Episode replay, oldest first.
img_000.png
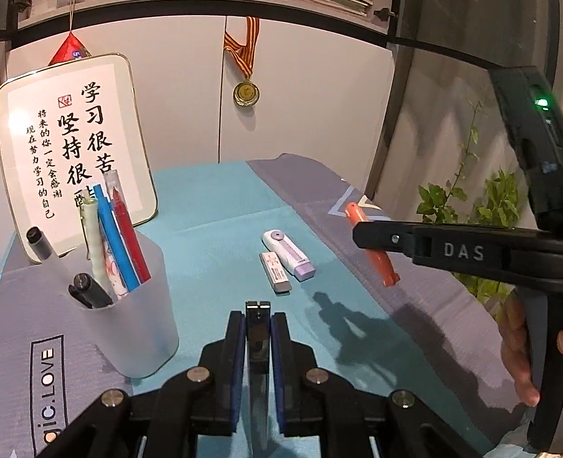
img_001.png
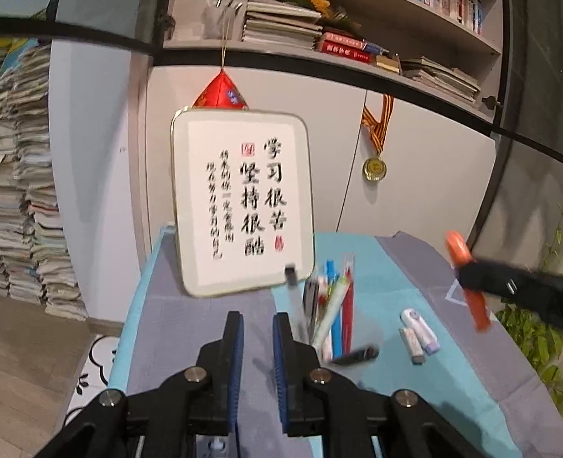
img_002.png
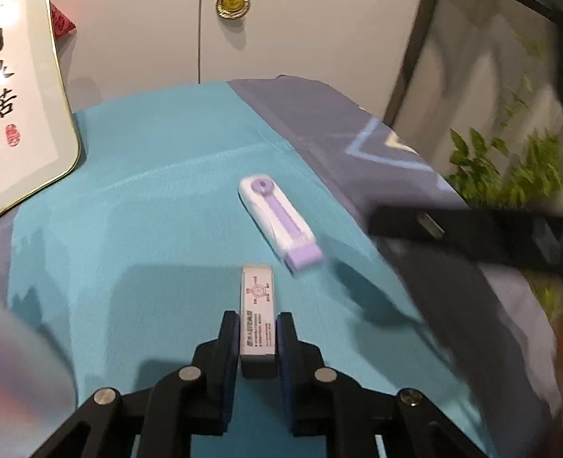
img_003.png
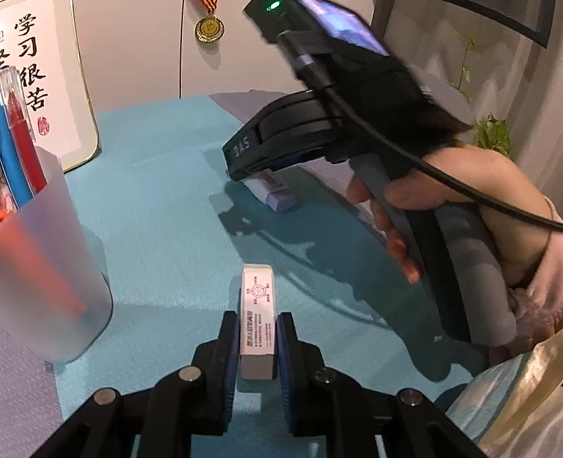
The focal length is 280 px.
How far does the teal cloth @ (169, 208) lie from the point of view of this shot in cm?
approx. 20.9 centimeters
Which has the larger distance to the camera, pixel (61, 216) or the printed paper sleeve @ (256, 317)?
the printed paper sleeve @ (256, 317)
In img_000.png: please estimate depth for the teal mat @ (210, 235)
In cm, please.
approx. 33.3 centimeters
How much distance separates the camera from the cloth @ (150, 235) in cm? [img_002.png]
approx. 16.2 centimeters
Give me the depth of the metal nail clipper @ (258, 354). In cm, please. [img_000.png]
approx. 10.5 centimeters
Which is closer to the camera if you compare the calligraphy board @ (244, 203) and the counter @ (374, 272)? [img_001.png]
the calligraphy board
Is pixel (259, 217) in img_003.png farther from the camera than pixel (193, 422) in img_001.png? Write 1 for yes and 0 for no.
1
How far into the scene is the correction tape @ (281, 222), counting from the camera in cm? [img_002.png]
approx. 16.7 centimeters
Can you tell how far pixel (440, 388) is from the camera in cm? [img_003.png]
approx. 13.4 centimeters
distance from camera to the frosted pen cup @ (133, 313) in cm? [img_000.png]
approx. 14.1 centimeters
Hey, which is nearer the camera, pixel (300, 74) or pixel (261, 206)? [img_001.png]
pixel (261, 206)
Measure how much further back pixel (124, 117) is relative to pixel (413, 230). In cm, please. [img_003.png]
approx. 20.4 centimeters
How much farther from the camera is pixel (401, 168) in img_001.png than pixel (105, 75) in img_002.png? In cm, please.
32.3 centimeters
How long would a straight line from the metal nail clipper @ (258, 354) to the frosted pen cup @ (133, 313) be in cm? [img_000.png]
approx. 8.6 centimeters
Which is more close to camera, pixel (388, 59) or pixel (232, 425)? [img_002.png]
pixel (232, 425)
